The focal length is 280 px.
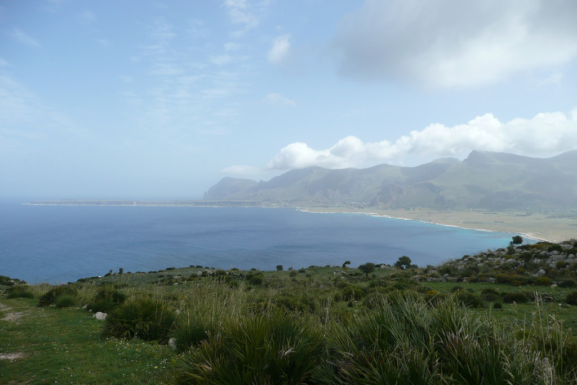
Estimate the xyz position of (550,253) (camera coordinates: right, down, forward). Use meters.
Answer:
(16.90, 3.97, 17.92)

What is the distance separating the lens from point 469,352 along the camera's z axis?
103 inches

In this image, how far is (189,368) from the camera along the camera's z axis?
3393 millimetres

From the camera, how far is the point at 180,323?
223 inches

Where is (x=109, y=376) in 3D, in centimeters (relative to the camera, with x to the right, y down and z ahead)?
(-296, 303, 457)

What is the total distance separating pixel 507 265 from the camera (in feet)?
59.1

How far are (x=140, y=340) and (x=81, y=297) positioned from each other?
20.6 ft

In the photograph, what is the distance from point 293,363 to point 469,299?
1028 centimetres

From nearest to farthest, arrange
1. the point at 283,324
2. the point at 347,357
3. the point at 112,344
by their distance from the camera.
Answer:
the point at 347,357
the point at 283,324
the point at 112,344

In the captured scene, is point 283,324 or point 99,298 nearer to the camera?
point 283,324

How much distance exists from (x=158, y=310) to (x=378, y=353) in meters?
5.94

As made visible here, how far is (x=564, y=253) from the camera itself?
17109 mm

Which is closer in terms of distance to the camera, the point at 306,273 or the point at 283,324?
the point at 283,324

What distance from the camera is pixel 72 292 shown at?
11008 millimetres

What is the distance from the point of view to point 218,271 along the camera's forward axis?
25625mm

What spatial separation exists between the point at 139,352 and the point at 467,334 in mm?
5785

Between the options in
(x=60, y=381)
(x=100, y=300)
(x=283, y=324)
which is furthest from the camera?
(x=100, y=300)

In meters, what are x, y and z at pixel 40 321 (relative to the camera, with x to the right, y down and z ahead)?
(-7.07, 3.68, 7.91)

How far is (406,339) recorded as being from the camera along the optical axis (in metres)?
2.79

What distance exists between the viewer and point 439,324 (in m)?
3.11

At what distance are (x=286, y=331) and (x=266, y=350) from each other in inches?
18.5

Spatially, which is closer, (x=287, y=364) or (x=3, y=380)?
(x=287, y=364)

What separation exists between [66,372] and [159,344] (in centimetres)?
169
